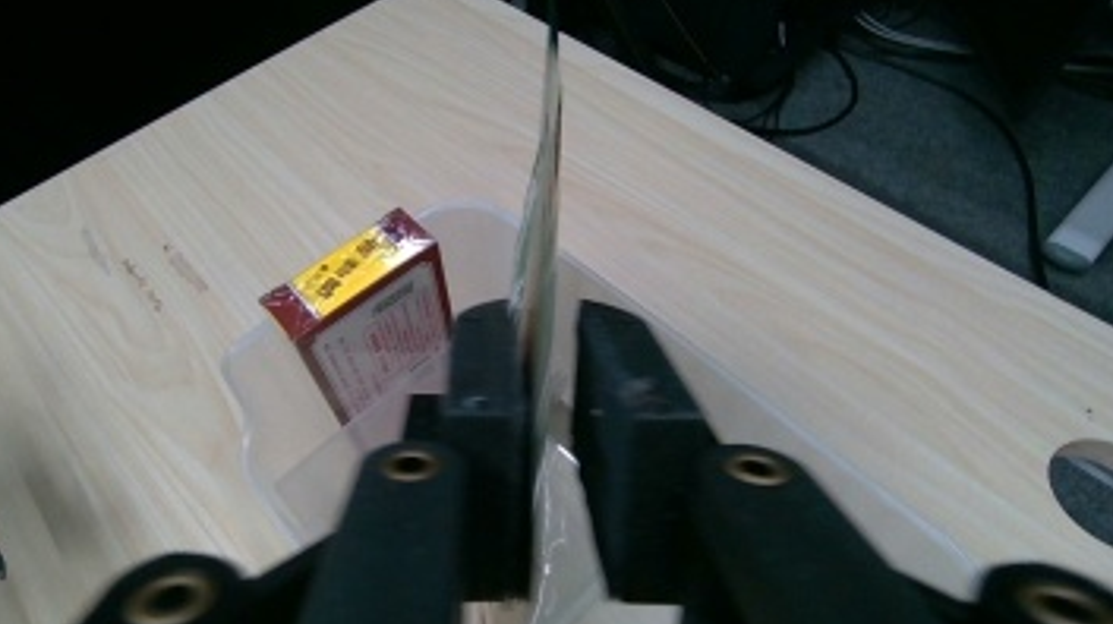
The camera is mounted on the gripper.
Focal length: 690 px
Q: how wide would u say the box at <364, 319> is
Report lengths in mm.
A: ~58 millimeters.
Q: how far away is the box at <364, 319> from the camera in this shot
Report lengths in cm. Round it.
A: ~24 centimeters.
